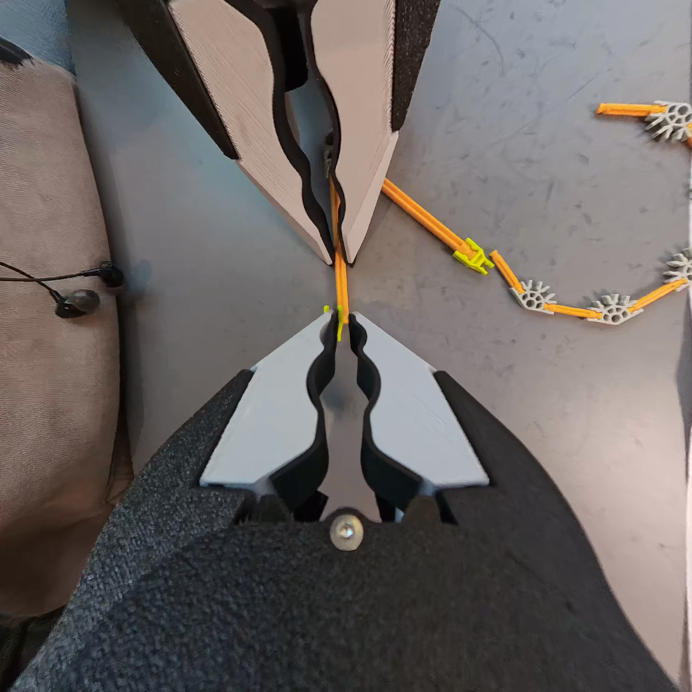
Q1. Is it the case that pixel (x=262, y=14) lies farther from the camera than pixel (x=213, y=294)? Format: JSON
A1. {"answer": false}

Q2. Checking: how far is pixel (x=160, y=396) from my camera right now in cm? Format: JSON
A2. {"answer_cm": 19.4}

Q3. depth of pixel (x=75, y=98)
I need it in cm. Format: JSON
A3. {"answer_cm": 17.7}

Q4. Find the distance between pixel (x=232, y=162) and the camera. I need it in cm. Format: JSON
A4. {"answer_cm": 17.1}

Q5. what's the real distance pixel (x=262, y=14) to pixel (x=160, y=396)
I need it in cm. Format: JSON
A5. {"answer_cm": 19.7}

Q6. Are the camera and pixel (x=451, y=305) separated by more than 26 cm? Format: JSON
A6. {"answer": false}

